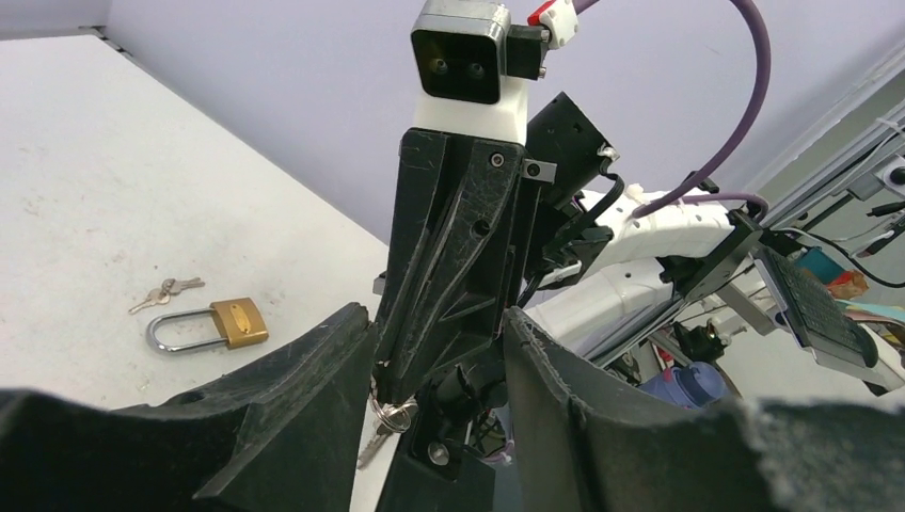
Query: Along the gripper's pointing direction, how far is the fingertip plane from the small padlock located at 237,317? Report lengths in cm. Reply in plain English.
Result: Along the tool axis, the small padlock located at 237,317 sits beyond the tool tip by 19.0 cm.
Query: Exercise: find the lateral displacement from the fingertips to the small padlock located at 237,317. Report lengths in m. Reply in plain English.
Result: The arm's lateral step to align the jaws with the small padlock located at 237,317 is 0.232 m left.
